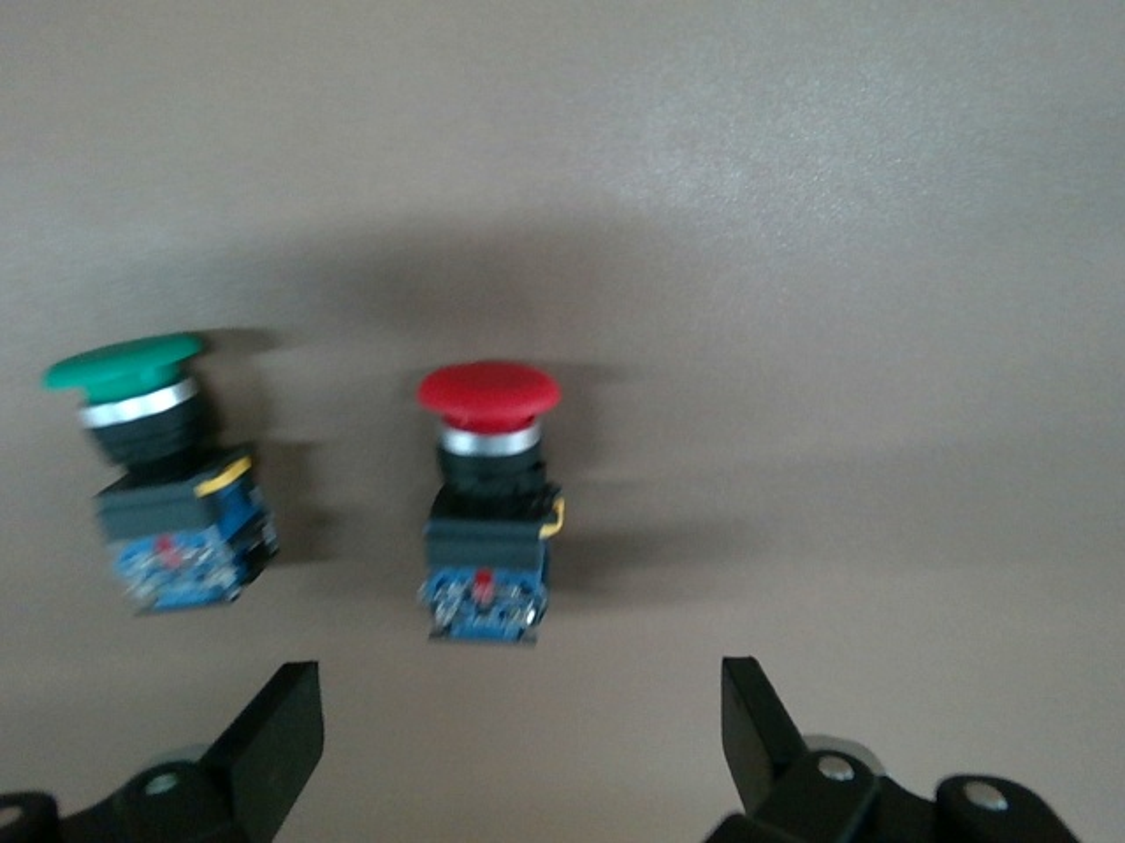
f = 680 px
Query: If the arm was aimed at the green-capped button located at (137, 367) but stopped at the red button located at (489, 396), on which side of its target did it miss, left or right?
a: right
b: left
Result: a
Query: If you walked around to the far side and faced the camera, would the red button located at (489, 396) be on your left or right relative to the green-capped button located at (137, 367)?
a: left
b: right
Result: a
